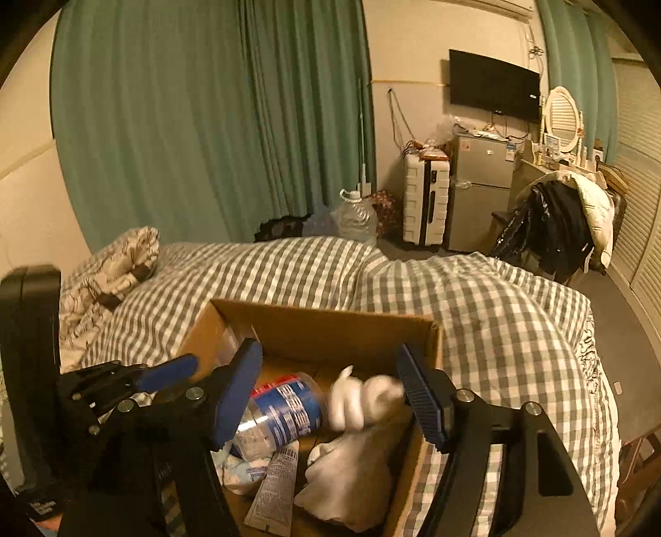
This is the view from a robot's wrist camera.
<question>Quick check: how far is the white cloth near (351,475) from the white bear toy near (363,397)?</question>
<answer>2.6 in</answer>
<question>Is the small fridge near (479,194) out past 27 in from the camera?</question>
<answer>yes</answer>
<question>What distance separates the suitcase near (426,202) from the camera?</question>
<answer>56.7 in</answer>
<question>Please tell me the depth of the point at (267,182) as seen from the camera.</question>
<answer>80.5 in</answer>
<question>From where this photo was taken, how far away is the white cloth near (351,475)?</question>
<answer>5.9 in</answer>
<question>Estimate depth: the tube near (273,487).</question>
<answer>5.8 in</answer>
